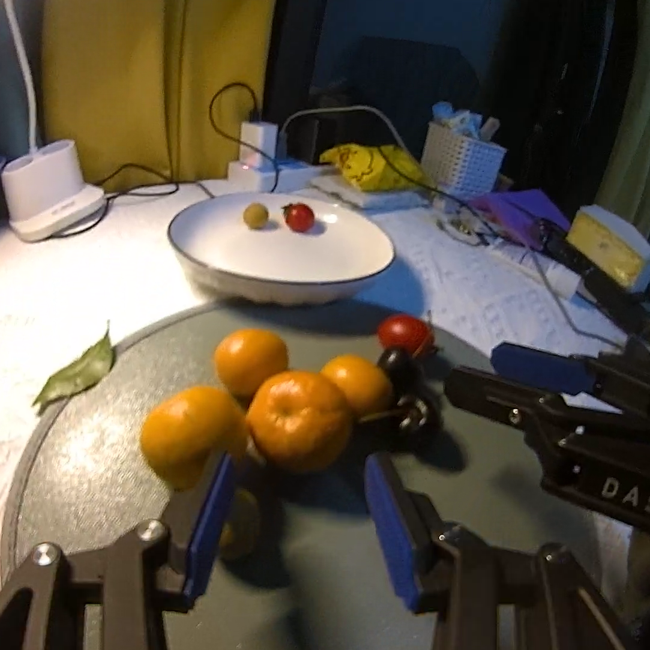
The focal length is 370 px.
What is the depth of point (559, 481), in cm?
8.7
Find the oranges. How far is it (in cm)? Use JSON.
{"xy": [299, 418], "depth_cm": 14.1}
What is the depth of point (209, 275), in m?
0.219
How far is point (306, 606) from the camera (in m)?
0.121
